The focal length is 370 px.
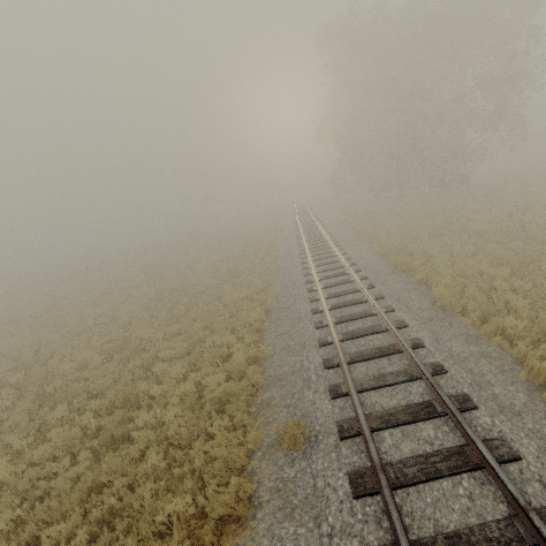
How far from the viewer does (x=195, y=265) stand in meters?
28.6

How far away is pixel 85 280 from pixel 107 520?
28917 mm

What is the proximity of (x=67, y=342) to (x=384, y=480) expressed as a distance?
51.5ft

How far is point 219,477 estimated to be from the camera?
6865 mm

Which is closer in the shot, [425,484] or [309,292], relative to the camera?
[425,484]

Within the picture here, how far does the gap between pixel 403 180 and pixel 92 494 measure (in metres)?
33.8

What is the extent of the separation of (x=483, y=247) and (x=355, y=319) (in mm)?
8678

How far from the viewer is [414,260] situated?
1633cm

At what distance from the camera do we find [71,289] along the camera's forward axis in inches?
1204

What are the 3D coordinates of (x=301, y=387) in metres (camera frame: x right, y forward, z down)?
(0.70, 8.60, 2.68)

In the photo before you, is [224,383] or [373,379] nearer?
[373,379]

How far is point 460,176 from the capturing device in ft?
95.9

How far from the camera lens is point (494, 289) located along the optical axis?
40.0 feet

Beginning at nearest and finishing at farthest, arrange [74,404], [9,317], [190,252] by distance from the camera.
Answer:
1. [74,404]
2. [9,317]
3. [190,252]

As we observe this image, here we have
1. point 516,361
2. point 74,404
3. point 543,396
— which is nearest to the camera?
point 543,396

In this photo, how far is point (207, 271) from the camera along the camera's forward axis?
81.7 feet

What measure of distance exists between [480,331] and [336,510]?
6.39 meters

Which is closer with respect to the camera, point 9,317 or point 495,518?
point 495,518
